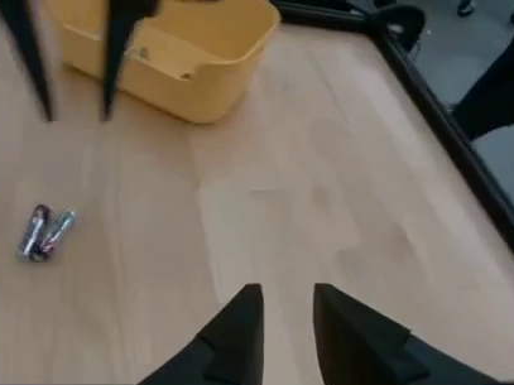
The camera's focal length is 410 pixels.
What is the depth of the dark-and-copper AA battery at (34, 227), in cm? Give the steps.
Actual span ≈ 4.0 cm
Edges: (23, 258), (44, 205)
Apparent span = √((44 - 23)² + (258 - 205)²) = 57 px
Depth = focal length × actual span / apparent span = 410 × 4.0 / 57 = 28.8 cm
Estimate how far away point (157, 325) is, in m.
0.268
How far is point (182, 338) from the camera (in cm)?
26.6
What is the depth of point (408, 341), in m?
0.075
